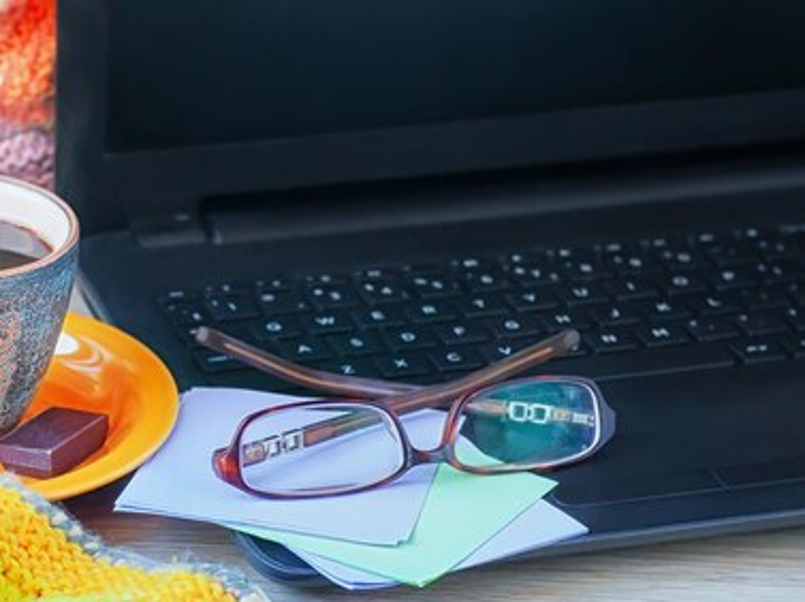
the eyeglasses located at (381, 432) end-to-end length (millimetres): 130
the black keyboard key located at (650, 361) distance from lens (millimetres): 880
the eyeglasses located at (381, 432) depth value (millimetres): 842
